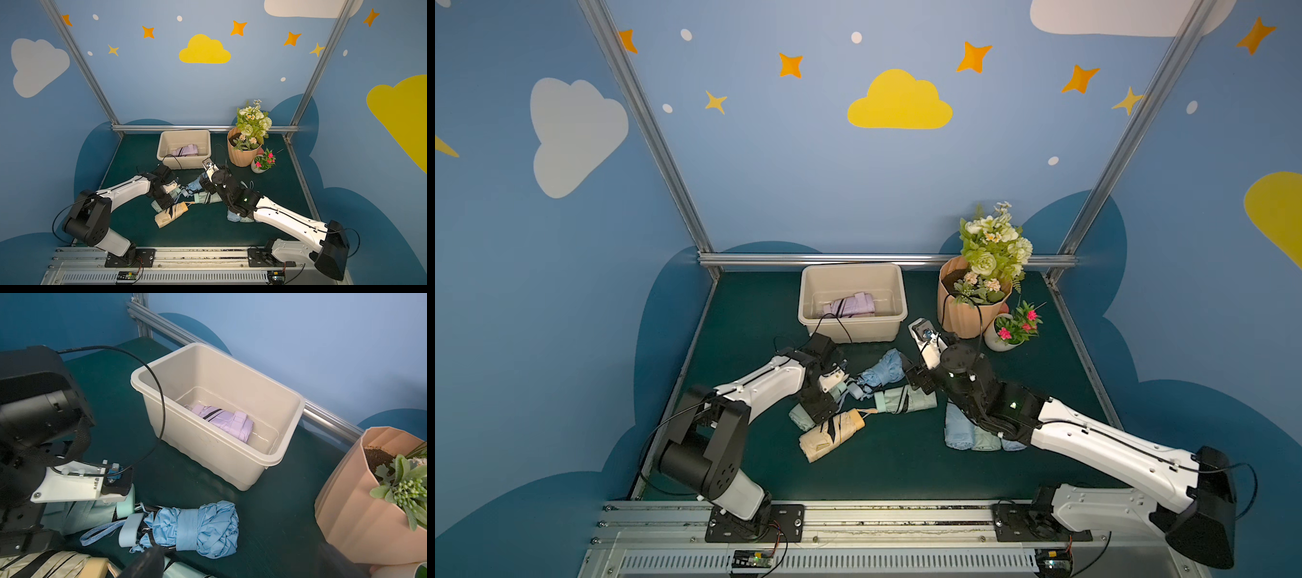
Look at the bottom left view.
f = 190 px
> Along the approach vector, what's the offset from the TCP to the ribbed peach flower pot at column 376, row 515? (Unit: centimeters)
14
> How far ahead of the fingertips is the lilac folded umbrella at column 223, row 419, measured along the gripper's pointing direction? (Unit: centimeters)
39
> Is the blue umbrella at column 199, row 529 leftward or rightward of the gripper?
left
> Distance from the end of the fingers to the beige storage box at column 215, row 456, please. (Unit: centimeters)
27
